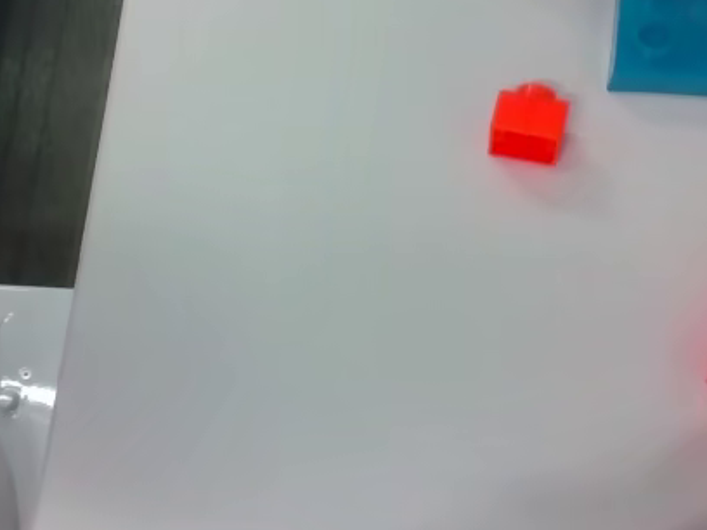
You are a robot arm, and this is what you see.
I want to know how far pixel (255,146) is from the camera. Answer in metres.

About 0.254 m.

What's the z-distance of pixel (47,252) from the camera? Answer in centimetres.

Its depth is about 103.0 cm.

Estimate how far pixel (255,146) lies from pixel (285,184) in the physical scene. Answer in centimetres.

roughly 1.3 cm

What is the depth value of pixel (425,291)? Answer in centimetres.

I'd say 23.9 cm.

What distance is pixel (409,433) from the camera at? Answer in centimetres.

23.1 cm from the camera.

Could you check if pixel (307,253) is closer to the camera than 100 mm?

no

